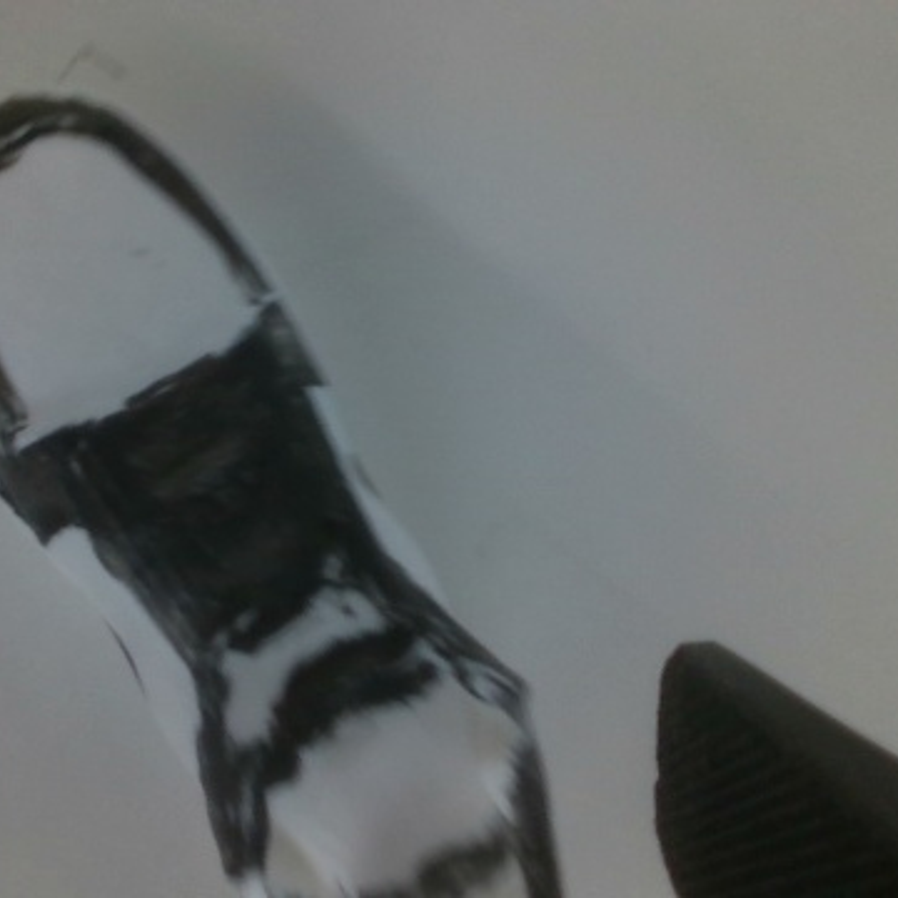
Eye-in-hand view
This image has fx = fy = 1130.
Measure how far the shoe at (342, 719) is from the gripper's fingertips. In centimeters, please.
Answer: 3.7
